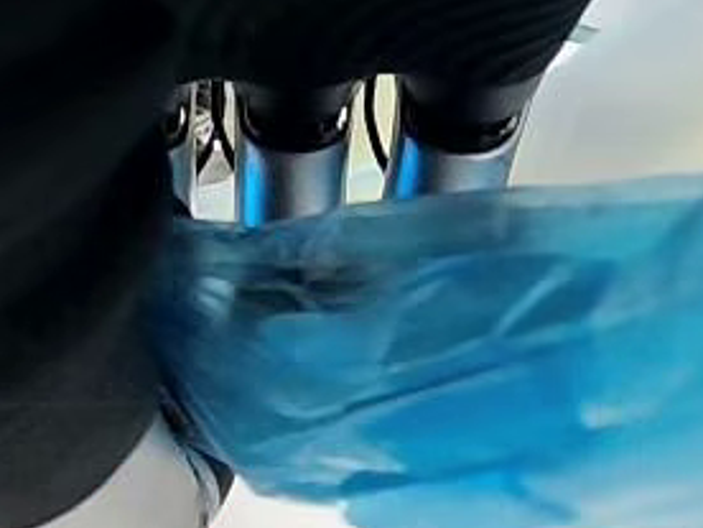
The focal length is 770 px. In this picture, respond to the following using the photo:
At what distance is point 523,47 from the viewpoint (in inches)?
3.15

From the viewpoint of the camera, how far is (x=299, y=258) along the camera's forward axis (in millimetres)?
87

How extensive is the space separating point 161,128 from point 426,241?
32 millimetres

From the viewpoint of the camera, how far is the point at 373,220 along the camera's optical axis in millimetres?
89

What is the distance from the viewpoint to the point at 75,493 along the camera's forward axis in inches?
3.53

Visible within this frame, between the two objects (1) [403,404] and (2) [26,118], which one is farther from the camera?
(1) [403,404]

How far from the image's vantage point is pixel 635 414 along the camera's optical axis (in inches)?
2.50

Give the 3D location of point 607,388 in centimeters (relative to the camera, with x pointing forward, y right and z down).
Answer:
(6.4, 2.0, 1.0)

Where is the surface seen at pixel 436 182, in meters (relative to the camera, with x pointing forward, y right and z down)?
(0.112, 0.011, -0.011)

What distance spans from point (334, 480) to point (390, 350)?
1.8cm

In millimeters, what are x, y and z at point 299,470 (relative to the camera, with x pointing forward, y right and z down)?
(88, -6, 24)

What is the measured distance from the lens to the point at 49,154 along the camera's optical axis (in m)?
0.052

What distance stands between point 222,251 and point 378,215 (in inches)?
0.71

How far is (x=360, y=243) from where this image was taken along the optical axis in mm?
87

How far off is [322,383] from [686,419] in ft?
0.117

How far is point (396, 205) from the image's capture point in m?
0.091

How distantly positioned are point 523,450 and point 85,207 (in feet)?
0.140

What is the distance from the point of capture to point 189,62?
0.072 metres

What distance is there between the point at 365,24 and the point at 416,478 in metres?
0.047

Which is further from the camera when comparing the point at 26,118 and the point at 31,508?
the point at 31,508

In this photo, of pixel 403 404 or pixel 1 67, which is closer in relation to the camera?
pixel 1 67
